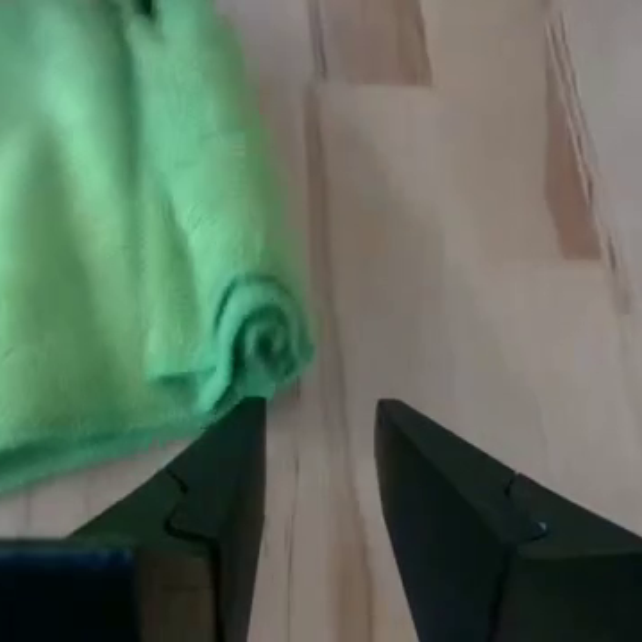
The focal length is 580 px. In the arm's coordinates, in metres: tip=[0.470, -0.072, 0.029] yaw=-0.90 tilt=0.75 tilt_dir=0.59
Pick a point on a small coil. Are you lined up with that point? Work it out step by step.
Small coil: at (265, 340)
Spot straight below the gripper: (316, 451)
Error right in the picture: about -0.012 m
Error up in the picture: about 0.024 m
Picture right, in the arm's axes = (cos(yaw), sin(yaw)) = (cos(-0.90), sin(-0.90)) = (0.622, -0.783)
Picture up, in the arm's axes = (-sin(yaw), cos(yaw)) = (0.783, 0.622)
Move = error right * picture right + error up * picture up = -0.012 * (0.622, -0.783) + 0.024 * (0.783, 0.622) = (0.011, 0.024) m
Goal = tip + move = (0.470, -0.072) + (0.011, 0.024) = (0.481, -0.048) m
Distance to move = sqrt(0.011^2 + 0.024^2) = 0.026 m
Lined up (within 0.02 m)? 0.026 >= 0.02, so no
